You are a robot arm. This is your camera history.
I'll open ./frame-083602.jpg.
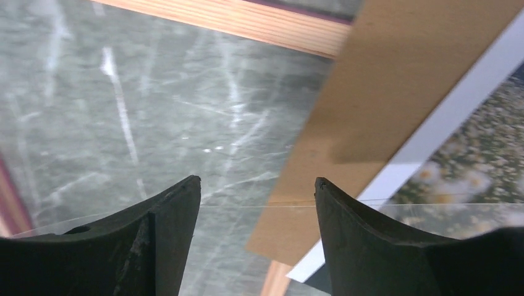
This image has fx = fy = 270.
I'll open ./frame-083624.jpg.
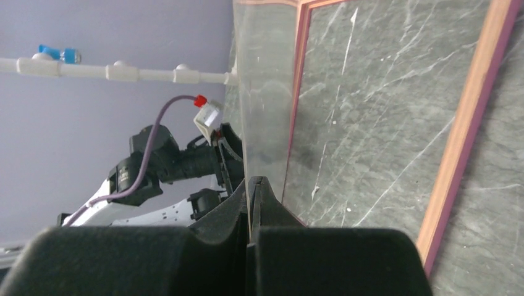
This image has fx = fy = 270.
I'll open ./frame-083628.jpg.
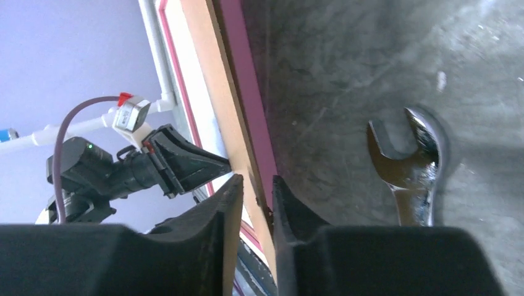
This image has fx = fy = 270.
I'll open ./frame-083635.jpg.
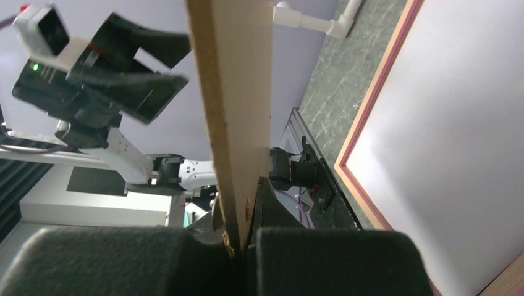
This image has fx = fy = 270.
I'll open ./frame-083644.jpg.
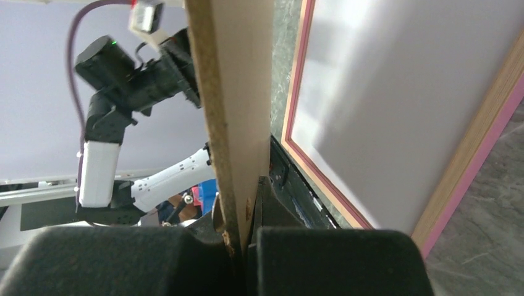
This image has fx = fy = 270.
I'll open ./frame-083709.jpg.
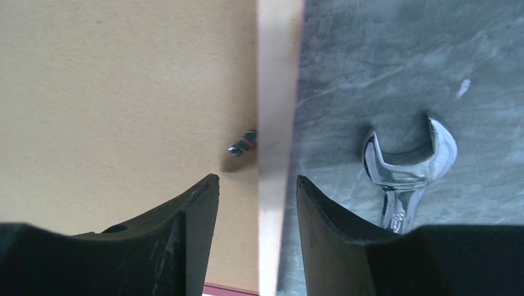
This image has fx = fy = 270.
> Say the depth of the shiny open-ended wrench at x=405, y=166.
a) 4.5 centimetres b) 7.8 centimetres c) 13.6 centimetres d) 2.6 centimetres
c) 13.6 centimetres
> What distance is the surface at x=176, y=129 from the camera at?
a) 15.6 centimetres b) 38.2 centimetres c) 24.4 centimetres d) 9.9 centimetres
a) 15.6 centimetres
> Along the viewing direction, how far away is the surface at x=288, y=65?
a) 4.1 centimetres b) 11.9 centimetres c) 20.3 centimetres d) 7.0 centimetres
b) 11.9 centimetres
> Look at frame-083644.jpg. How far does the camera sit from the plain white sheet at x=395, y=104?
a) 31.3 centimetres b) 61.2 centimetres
a) 31.3 centimetres
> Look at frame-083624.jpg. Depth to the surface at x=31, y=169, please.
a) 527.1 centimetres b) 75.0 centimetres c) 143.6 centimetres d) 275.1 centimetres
b) 75.0 centimetres
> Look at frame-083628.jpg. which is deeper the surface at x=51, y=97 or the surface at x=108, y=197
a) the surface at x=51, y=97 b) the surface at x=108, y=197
a) the surface at x=51, y=97
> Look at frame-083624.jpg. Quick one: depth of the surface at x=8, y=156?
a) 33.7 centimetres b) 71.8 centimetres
b) 71.8 centimetres
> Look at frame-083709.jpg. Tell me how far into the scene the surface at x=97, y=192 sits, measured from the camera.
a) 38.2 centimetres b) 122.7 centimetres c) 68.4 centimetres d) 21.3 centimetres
d) 21.3 centimetres
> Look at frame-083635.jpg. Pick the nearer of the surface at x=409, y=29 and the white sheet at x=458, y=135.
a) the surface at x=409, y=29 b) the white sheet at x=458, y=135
b) the white sheet at x=458, y=135
